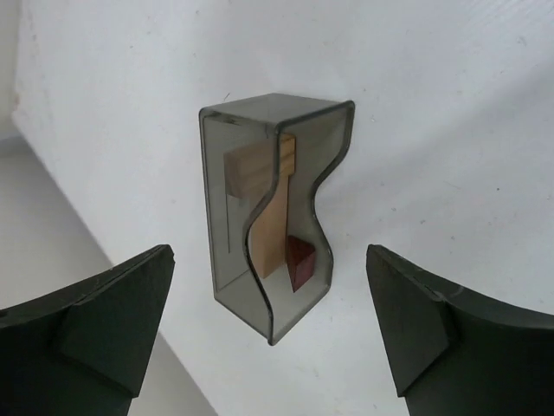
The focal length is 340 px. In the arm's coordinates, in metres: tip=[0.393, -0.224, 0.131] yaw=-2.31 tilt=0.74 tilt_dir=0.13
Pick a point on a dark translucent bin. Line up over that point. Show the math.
Dark translucent bin: pixel (256, 123)
Where the gripper would land: (363, 179)
Gap right in the image ~ -0.036 m
Gap up in the image ~ 0.044 m
Image right, in the arm's axes = (cos(yaw), sin(yaw)) = (cos(-2.31), sin(-2.31)) = (-0.674, -0.739)
Image up, in the arm's axes = (-sin(yaw), cos(yaw)) = (0.739, -0.674)
Move = gap right * image right + gap up * image up = -0.036 * (-0.674, -0.739) + 0.044 * (0.739, -0.674) = (0.057, -0.003) m
Goal = tip + move = (0.393, -0.224) + (0.057, -0.003) = (0.450, -0.227) m
Length of the move = sqrt(0.057**2 + (-0.003)**2) = 0.057 m
Already lined up (within 0.02 m)? 0.057 >= 0.02, so no
